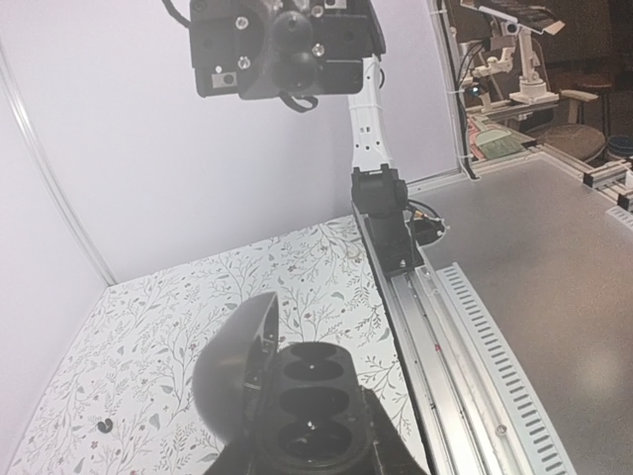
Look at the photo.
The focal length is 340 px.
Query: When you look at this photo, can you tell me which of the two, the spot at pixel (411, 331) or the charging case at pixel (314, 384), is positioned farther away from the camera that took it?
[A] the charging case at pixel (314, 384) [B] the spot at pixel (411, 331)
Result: B
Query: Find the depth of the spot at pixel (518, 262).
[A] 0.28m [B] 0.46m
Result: B
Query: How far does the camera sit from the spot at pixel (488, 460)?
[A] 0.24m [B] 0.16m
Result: A
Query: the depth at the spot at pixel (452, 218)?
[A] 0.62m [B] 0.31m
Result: A
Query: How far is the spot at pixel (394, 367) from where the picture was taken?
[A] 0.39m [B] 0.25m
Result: A
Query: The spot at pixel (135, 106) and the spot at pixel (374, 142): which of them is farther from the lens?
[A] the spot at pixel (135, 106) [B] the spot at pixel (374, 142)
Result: A
